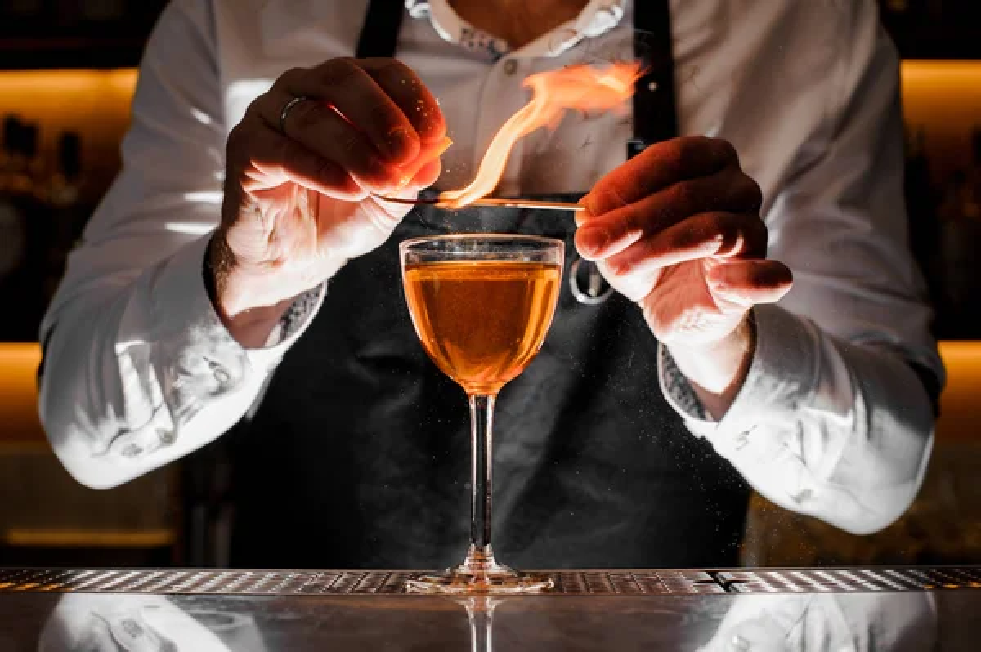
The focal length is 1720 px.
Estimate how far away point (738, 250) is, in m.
0.78
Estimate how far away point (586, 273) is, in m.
0.92
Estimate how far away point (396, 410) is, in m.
0.94
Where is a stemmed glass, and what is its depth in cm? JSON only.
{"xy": [481, 355], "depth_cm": 76.1}
